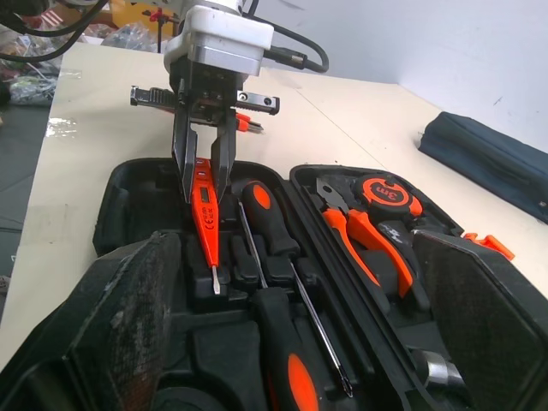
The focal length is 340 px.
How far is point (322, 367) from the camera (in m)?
0.181
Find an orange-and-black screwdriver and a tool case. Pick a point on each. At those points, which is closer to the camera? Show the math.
Orange-and-black screwdriver: pixel (204, 205), depth ≈ 23.7 cm
Tool case: pixel (143, 337), depth ≈ 6.9 cm
Compare the depths: 6.9 < 23.7
Closer to the camera: tool case
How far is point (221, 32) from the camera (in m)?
0.179
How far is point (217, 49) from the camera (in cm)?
18.5
